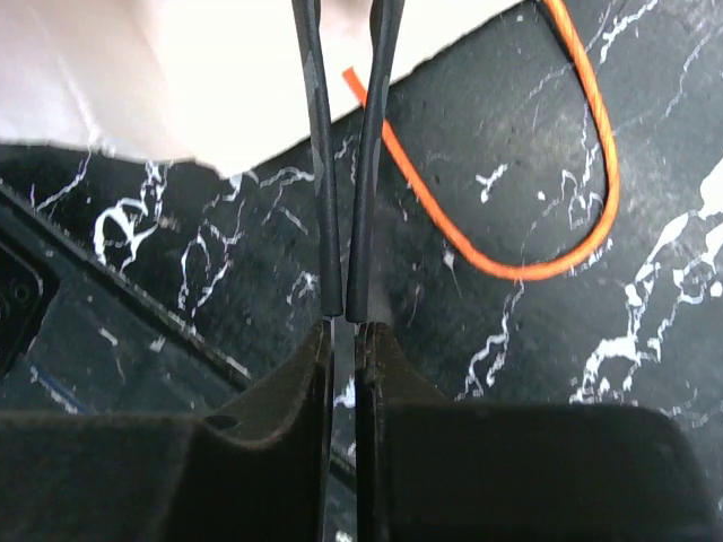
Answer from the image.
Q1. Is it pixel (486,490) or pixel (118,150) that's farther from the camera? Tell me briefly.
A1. Probably pixel (118,150).

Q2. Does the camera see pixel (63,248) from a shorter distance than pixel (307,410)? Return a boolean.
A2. False

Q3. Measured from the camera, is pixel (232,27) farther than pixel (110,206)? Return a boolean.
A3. False

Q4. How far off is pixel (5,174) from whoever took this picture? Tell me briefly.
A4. I'd say 24.8 cm.

